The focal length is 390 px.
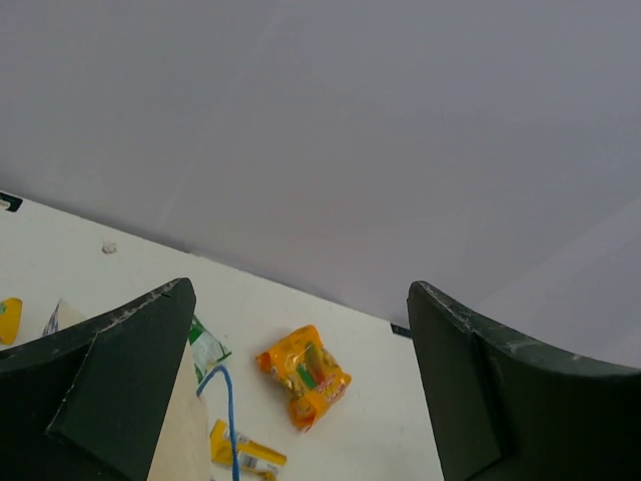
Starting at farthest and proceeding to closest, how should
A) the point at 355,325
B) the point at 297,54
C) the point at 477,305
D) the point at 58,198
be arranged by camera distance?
the point at 477,305
the point at 355,325
the point at 58,198
the point at 297,54

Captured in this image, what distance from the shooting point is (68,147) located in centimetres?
62.8

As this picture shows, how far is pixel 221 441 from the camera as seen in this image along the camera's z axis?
2.006 ft

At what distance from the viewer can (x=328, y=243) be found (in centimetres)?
84.5

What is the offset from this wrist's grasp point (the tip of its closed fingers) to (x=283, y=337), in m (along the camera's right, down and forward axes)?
(-0.055, 0.178, 0.676)

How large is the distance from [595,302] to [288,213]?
2.236ft

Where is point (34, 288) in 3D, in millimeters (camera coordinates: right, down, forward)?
(-426, 67, 596)

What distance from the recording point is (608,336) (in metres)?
0.843

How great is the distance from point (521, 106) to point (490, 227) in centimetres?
28.6

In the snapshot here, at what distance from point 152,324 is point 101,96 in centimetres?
58.4

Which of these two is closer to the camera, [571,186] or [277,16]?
[277,16]

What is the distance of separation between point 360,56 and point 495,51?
0.205 meters

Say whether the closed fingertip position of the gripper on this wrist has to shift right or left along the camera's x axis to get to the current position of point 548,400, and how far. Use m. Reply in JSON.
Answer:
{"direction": "right", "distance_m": 0.041}

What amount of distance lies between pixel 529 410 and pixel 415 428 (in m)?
0.927

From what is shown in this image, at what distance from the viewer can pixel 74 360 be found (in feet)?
0.255

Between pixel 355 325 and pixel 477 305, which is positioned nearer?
pixel 355 325

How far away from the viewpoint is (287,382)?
2.291 ft

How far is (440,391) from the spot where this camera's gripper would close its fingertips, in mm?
62

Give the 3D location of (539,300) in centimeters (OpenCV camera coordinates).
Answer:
(54.0, 13.3, 92.9)

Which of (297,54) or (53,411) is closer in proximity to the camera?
(53,411)

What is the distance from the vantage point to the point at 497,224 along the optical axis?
85.2 cm

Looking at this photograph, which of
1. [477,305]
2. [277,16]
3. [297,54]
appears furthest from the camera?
[477,305]

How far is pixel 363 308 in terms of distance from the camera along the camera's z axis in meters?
1.032

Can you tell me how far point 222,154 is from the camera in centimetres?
66.8

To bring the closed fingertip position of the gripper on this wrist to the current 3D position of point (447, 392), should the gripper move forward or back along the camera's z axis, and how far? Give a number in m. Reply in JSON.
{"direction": "back", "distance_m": 0.044}

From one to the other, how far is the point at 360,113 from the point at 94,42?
391 mm

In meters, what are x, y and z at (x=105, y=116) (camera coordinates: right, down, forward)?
(-0.317, -0.195, 0.597)
